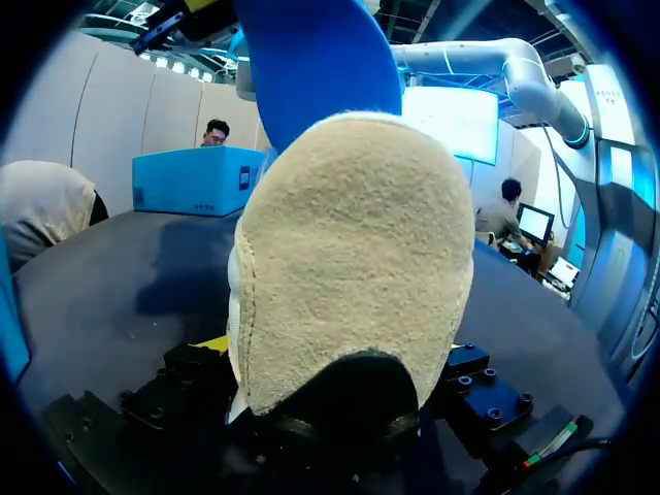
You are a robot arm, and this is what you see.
* **the spot at (494, 310) depth (mm):** 189
* **the spot at (172, 293) camera depth (mm):** 157
* **distance camera to the spot at (443, 311) (mm):** 52
* **Distance (the spot at (494, 310), the spot at (250, 138)) (mm):** 2889
* **camera range to the spot at (250, 138) (mm):** 2359
